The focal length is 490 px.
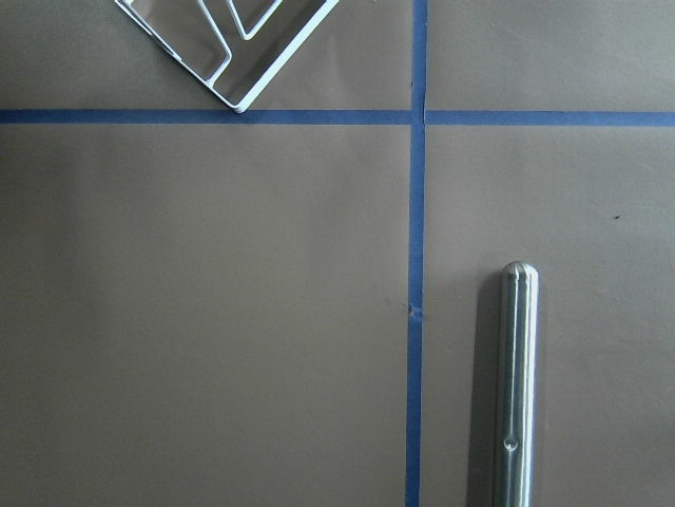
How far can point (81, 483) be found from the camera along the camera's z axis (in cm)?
34.5

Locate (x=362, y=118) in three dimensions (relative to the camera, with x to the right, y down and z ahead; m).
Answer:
(0.017, -0.094, 0.336)

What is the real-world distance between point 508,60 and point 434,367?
0.215 m

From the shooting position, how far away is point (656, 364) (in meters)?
0.336

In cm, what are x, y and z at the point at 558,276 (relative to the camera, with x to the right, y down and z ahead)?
(15.1, 1.4, 33.6)

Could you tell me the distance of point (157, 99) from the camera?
33.8cm

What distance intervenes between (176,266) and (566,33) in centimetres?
31.1

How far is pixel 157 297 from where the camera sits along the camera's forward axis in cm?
34.1

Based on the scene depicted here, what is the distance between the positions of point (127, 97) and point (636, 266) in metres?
0.368

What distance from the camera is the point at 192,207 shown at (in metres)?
0.339

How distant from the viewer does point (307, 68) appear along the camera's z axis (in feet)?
1.101

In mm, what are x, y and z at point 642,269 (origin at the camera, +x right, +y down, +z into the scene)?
(208, 9, 335)

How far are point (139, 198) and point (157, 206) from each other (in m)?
0.014

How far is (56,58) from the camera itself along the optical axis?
338 mm

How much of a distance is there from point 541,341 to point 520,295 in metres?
0.041

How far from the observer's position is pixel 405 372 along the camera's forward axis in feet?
1.114

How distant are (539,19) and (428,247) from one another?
0.172 m

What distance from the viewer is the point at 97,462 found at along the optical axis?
34.5cm
